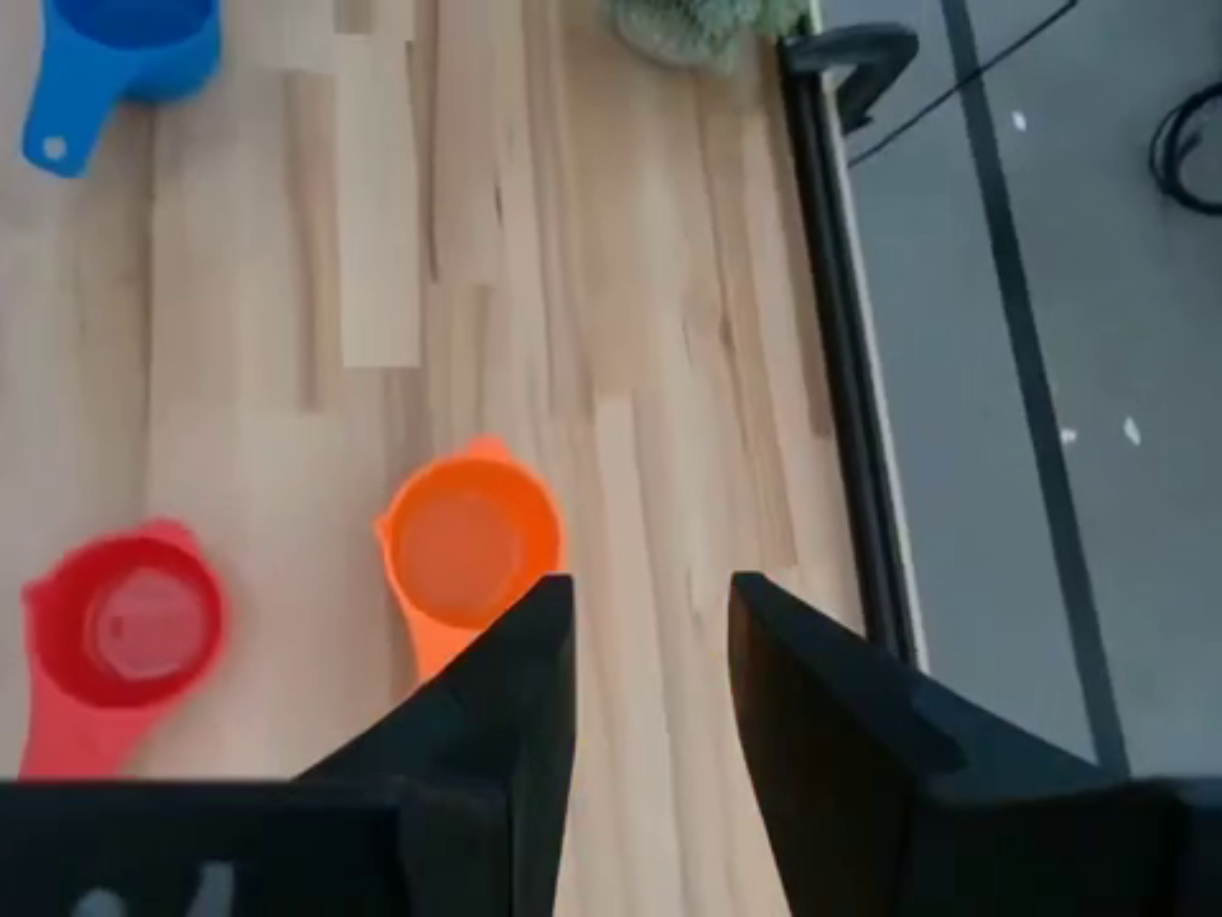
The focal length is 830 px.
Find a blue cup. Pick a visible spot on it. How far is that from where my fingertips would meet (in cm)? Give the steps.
Where the fingertips would meet: pixel (660, 604), depth: about 10.9 cm
Blue cup: pixel (128, 47), depth: about 43.0 cm
Ahead = object depth - fingertip depth = 43.0 - 10.9 = 32.1 cm
Right of the fingertips: about -24.9 cm
Down from the fingertips: about -23.9 cm
Straight-line distance = sqrt(ahead^2 + right^2 + down^2) = sqrt(32.1^2 + (-24.9)^2 + (-23.9)^2) = 47.1 cm
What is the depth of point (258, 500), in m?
0.41
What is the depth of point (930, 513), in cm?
158.1
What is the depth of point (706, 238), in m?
0.52
